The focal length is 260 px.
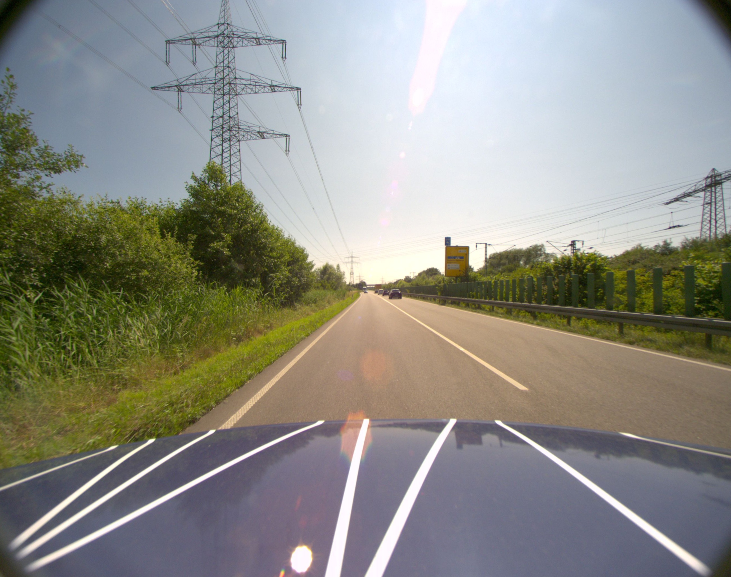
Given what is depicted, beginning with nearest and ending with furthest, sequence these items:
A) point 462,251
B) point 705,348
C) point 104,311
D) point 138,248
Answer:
point 104,311 < point 705,348 < point 138,248 < point 462,251

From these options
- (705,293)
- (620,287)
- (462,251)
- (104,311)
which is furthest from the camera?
(462,251)

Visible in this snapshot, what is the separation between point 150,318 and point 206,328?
121 cm

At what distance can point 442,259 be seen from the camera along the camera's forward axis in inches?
1058

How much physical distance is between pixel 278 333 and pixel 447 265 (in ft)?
67.7

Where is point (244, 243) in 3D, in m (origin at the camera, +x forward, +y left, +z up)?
(13.43, 6.42, 2.51)

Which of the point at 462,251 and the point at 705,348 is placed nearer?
the point at 705,348

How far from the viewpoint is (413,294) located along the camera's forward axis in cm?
4185

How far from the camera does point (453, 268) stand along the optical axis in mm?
26595

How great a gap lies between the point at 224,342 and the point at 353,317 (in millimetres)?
8236

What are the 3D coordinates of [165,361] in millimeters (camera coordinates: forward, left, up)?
(5545, 4362, -1507)

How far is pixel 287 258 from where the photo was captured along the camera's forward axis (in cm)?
1999

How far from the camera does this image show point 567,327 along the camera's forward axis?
9765mm

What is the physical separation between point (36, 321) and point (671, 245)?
56.4 m

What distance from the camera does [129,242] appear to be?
7215 millimetres

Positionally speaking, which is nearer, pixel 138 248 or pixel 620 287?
pixel 138 248

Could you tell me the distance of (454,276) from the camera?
87.2 feet

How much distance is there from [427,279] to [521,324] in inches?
1568

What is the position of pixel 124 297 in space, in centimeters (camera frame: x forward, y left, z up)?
(742, 702, -19)

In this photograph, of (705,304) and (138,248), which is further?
(705,304)

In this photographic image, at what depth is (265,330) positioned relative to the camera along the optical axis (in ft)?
33.3

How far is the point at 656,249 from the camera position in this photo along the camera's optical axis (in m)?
35.9

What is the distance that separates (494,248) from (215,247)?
3649 centimetres
